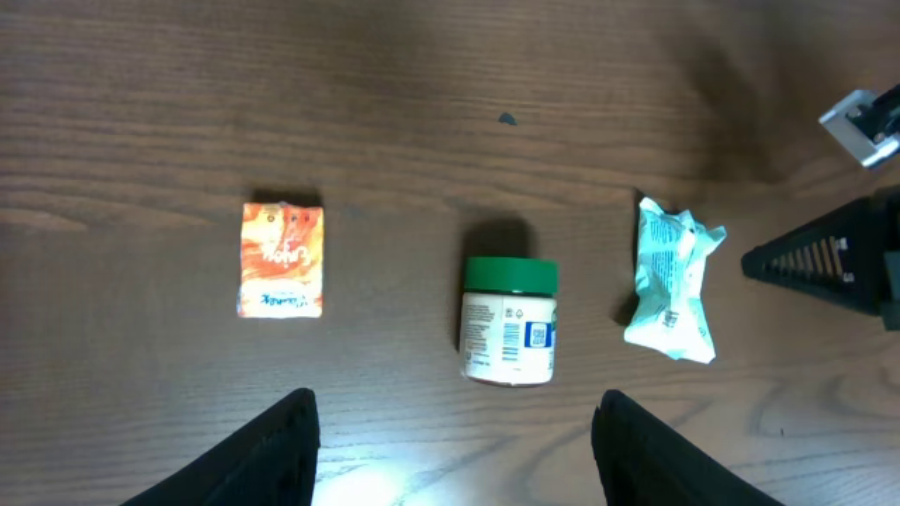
Would the orange box make it through a 30 millimetres-wide passage? Answer: No.
longest dimension the orange box
Report lengths in millimetres. Answer: 74
How much is the width of the jar in millimetres? Answer: 62
Along the viewing direction, how far away is the orange box in millimetres? Answer: 299
